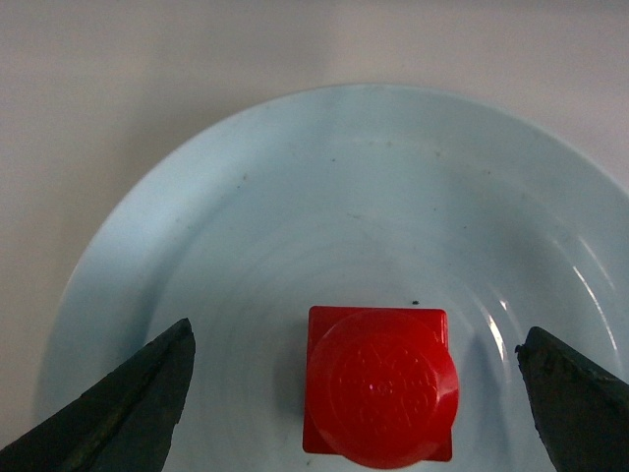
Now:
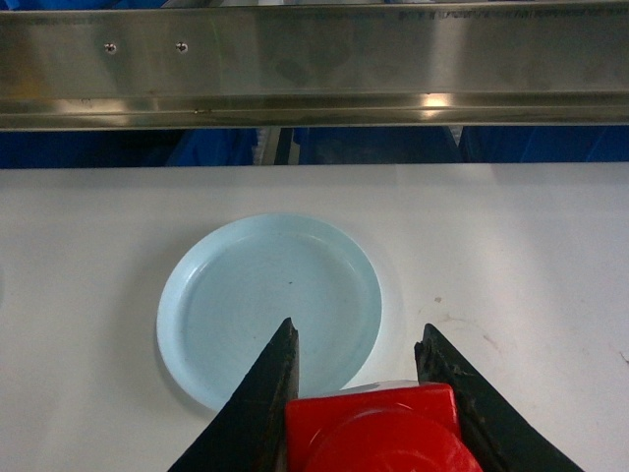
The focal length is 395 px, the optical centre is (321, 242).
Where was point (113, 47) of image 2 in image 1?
out of view
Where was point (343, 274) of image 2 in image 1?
[561, 250]
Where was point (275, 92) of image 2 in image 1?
out of view
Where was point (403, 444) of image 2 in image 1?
on the gripper
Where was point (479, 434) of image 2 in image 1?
on the gripper
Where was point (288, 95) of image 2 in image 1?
out of view
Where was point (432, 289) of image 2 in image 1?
out of view
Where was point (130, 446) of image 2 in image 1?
out of view
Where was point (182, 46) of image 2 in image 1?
out of view
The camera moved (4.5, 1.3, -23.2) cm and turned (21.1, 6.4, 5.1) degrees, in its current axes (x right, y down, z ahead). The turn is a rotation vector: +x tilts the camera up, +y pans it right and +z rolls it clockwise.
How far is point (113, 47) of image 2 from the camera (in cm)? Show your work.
Same point in image 1: out of view, so can't triangulate
Depth by eye ≈ 31.1 cm
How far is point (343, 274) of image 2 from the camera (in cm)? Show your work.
Same point in image 1: (561, 250)
Lens distortion: small
With the camera's turn undone = (561, 250) rotated by (-21.1, -6.4, -5.1) degrees = (524, 378)
Parallax in x = 524 − 343 = 181 px
Pixels from centre = 524 − 321 = 203 px
Depth = (focal length × move right − pixels from centre × move ahead) ÷ parallax = (395 × 4.5 − 203 × (-23.2)) ÷ 181 = (1777.5 − (-4709.6)) ÷ 181 = 6487.1 ÷ 181 = 35.8 cm
